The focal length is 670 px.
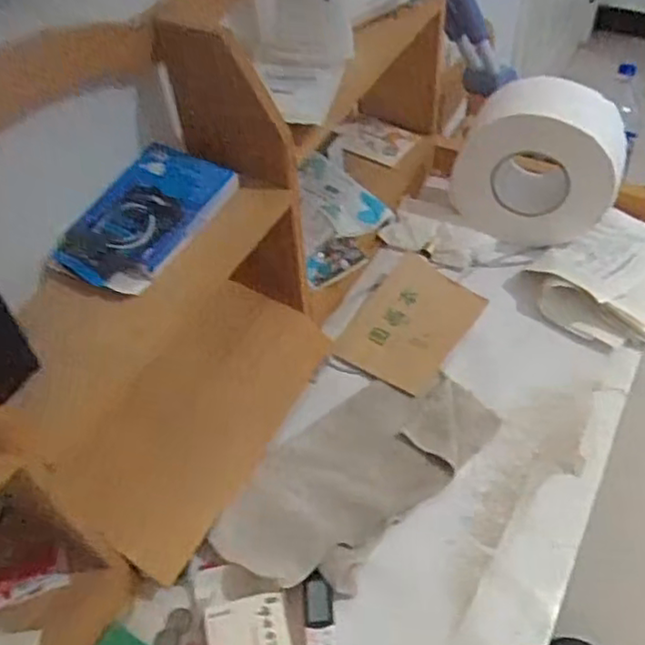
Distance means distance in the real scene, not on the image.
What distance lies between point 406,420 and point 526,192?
36.3 cm

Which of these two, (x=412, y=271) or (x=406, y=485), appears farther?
(x=412, y=271)

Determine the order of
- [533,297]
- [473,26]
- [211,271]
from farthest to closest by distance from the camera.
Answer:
[473,26] → [533,297] → [211,271]

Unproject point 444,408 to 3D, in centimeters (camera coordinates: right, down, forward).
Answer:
(14.0, 9.8, 77.0)

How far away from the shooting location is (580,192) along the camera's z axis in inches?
34.63

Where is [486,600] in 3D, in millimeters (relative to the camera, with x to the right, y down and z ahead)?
(160, 272, 654)

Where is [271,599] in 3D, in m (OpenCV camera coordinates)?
(-0.047, 0.256, 0.620)

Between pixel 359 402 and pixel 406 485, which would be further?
pixel 359 402

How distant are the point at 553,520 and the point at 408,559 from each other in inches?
6.31

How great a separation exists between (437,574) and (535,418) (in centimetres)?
21.7

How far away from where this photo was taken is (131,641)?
2.055ft

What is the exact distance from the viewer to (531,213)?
91.1cm

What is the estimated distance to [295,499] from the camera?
2.307 ft

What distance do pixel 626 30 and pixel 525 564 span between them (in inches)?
96.99

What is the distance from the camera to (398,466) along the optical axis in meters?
0.731

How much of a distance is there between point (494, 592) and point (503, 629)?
0.113 ft

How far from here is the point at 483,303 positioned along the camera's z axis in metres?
0.888

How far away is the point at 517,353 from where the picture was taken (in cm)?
81.8

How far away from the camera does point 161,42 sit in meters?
0.594

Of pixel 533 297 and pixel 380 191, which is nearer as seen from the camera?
pixel 533 297

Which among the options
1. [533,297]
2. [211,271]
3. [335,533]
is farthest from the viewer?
[533,297]

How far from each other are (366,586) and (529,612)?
16.1 cm

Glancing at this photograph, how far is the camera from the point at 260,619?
606 millimetres
